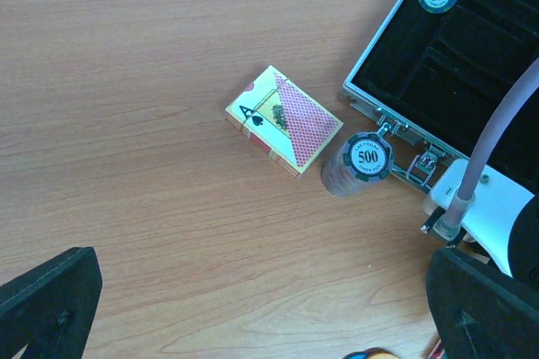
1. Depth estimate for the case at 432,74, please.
Roughly 36.6 centimeters
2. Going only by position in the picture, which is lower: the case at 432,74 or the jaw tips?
The jaw tips
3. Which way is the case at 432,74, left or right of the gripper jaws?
Right
